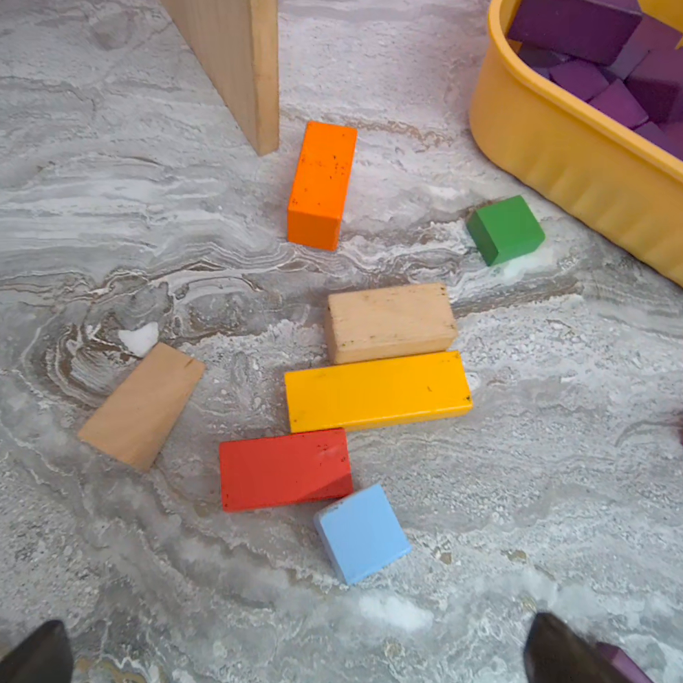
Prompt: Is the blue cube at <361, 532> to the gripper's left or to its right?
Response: right

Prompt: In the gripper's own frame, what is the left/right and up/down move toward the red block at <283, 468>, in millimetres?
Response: 8 left, 45 down

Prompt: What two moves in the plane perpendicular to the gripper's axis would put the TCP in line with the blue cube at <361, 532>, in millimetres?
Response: 25 right, 53 down

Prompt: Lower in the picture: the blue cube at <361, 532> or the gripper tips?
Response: The gripper tips

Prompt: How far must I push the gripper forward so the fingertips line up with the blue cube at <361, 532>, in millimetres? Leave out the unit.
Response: 82

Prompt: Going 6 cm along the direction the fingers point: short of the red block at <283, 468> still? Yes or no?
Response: Yes

